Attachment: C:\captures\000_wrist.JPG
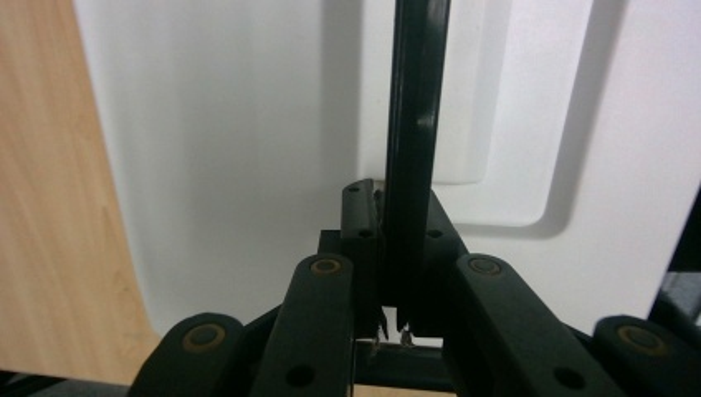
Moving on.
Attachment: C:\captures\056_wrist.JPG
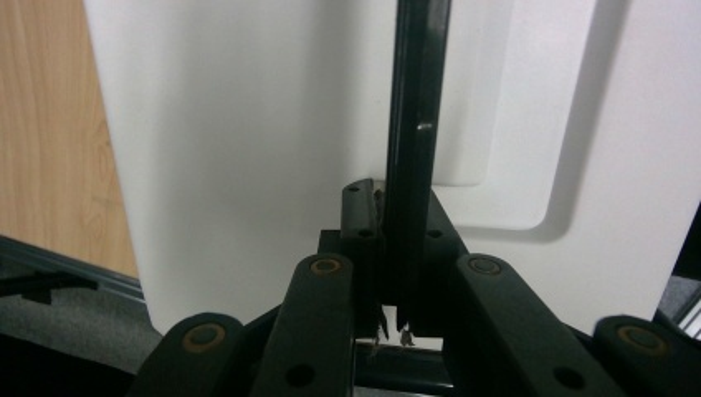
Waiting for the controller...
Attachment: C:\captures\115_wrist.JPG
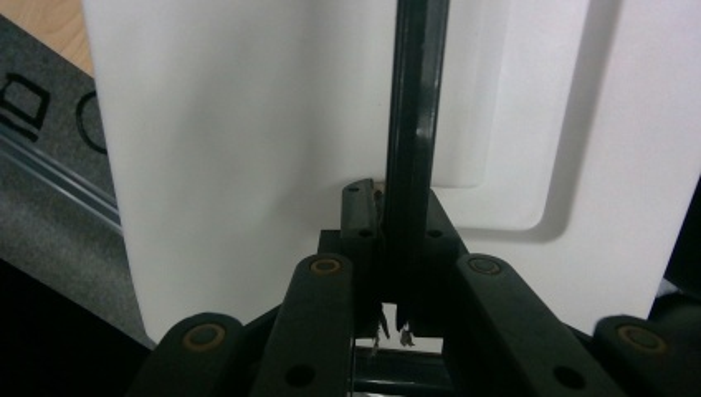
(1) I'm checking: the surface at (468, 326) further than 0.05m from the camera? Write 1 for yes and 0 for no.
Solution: 1
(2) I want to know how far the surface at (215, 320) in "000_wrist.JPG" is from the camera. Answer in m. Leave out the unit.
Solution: 0.063
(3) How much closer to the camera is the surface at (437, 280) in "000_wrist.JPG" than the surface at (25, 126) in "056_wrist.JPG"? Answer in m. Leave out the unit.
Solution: 0.263
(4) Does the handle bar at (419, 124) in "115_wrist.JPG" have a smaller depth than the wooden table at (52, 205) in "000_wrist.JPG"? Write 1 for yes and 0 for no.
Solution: 1
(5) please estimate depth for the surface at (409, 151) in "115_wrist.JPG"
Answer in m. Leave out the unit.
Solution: 0.071
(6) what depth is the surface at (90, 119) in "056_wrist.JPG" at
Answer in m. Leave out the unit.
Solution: 0.335
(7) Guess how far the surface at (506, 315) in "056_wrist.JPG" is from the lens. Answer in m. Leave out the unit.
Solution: 0.061
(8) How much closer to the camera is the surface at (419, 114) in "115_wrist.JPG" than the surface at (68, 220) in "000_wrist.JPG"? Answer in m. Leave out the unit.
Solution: 0.272
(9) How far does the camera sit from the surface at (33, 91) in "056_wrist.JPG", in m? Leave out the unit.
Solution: 0.330
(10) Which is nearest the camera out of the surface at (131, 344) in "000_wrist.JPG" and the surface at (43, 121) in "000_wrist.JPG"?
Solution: surface at (43, 121) in "000_wrist.JPG"
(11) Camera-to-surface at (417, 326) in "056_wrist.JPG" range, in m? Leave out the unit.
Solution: 0.082
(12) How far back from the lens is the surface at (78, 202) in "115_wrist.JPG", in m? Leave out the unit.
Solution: 0.966
